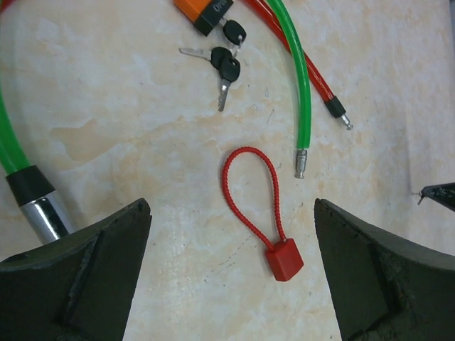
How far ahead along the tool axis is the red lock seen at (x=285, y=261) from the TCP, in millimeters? 26 millimeters or so.
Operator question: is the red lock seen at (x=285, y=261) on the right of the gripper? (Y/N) Y
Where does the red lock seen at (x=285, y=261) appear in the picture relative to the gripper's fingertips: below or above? The red lock seen at (x=285, y=261) appears below the gripper's fingertips in the picture.
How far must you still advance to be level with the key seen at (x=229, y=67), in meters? It's 0.165 meters.
